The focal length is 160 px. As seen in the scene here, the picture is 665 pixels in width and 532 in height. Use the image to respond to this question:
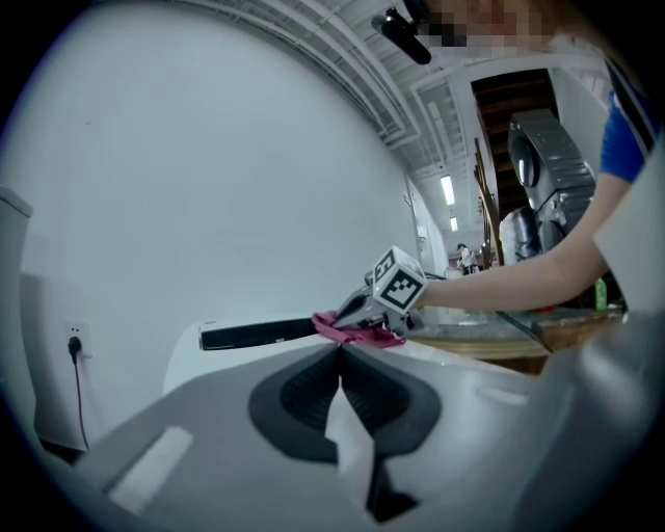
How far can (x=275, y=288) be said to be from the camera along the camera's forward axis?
0.56m

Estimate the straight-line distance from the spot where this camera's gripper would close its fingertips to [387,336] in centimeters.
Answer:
21.5

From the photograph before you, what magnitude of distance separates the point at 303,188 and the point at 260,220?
0.31 m

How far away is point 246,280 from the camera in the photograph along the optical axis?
48.4 cm

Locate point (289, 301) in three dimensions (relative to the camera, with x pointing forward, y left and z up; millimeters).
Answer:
(599, 183, -143)

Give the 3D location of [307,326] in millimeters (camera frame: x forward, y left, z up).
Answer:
(327, 63, -133)

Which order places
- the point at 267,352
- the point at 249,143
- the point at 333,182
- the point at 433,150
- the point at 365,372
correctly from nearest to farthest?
the point at 365,372
the point at 267,352
the point at 249,143
the point at 333,182
the point at 433,150

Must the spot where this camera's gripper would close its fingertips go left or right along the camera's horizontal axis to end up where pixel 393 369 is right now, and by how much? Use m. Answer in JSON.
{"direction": "right", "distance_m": 0.020}

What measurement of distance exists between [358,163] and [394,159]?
4.562 feet

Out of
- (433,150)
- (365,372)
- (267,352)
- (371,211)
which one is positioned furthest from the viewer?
(433,150)

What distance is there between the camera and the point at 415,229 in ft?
7.28

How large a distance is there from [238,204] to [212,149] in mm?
244

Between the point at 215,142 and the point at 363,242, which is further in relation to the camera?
the point at 363,242

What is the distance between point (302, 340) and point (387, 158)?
2360 millimetres

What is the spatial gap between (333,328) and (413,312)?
15.8 cm

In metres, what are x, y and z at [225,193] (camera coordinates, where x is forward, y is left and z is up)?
(0.448, 0.378, 0.250)

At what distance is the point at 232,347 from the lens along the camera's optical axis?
0.20m

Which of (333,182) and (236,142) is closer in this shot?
(236,142)

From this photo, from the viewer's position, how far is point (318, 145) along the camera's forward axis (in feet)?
2.76

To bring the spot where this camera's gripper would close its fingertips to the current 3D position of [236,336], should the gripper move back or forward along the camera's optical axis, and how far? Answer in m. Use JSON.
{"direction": "forward", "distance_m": 0.118}

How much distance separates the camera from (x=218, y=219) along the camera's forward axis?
1.406 ft

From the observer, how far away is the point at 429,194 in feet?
10.82

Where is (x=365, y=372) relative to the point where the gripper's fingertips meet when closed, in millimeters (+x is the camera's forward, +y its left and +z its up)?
(-34, -8, -5)

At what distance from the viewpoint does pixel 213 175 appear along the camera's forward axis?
41.2cm

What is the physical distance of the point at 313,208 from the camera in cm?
75.6

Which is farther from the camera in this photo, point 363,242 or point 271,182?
point 363,242

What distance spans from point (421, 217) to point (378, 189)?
175.9 centimetres
